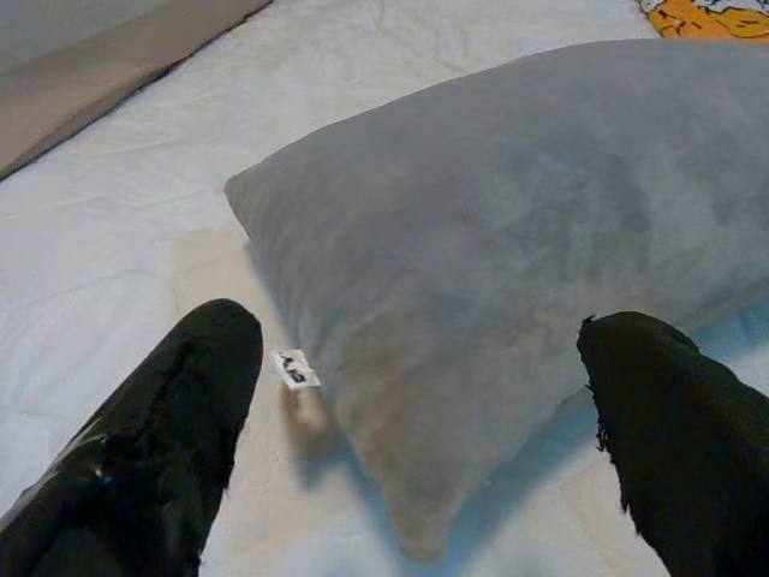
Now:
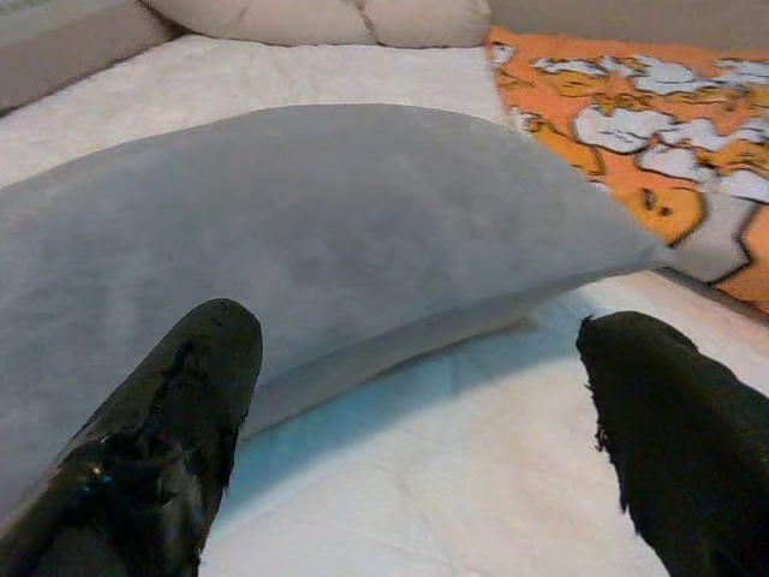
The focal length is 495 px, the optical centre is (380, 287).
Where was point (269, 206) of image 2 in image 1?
[679, 142]
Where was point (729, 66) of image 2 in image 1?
out of view
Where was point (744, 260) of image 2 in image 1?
out of view
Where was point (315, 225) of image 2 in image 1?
[724, 162]
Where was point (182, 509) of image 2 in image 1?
on the gripper
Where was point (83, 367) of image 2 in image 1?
[563, 298]
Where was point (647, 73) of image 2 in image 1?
out of view
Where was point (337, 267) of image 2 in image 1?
[747, 206]
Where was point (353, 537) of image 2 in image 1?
hidden
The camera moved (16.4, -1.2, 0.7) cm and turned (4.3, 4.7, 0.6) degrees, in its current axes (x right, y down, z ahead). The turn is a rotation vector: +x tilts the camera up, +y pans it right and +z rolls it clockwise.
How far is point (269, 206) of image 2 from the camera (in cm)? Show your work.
Same point in image 1: (679, 142)
Lens distortion: small
With the camera's turn undone = (679, 142) rotated by (-4.3, -4.7, -0.6) degrees = (620, 184)
Shift in x = 620 - 269 = 351 px
Pixels from centre = 620 - 380 = 240 px
Depth = (focal length × move right - pixels from centre × move ahead) / shift = (495 × 16.4 - 240 × 0.7) / 351 = (8118 - 168) / 351 = 7950 / 351 = 22.6 cm
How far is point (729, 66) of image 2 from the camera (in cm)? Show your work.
Same point in image 1: out of view, so can't triangulate
Depth ≈ 91.2 cm
